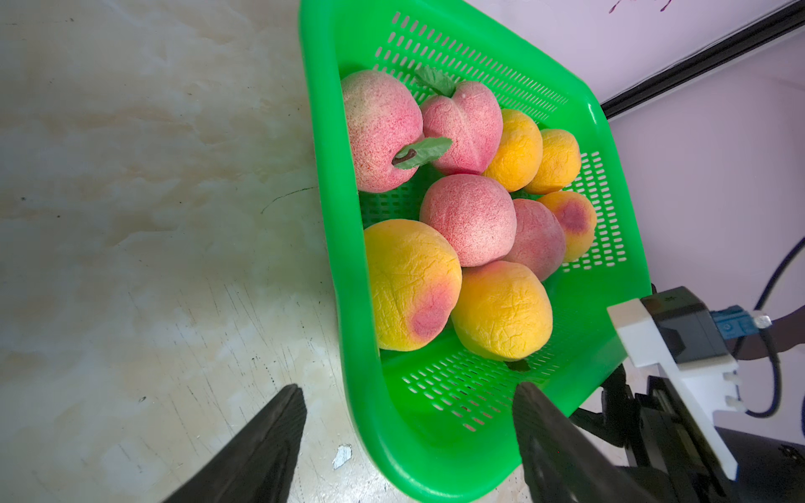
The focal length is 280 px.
The basket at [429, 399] left of the gripper? (yes/no) Answer: No
Please state the horizontal and vertical adjustment that aligns the gripper's axis with the yellow-orange blushed peach at [415, 269]. Answer: Right by 5 mm / up by 10 mm
Is the basket beyond where the jaws end up after a 30 mm advance along their pointing direction? (yes/no) Answer: Yes
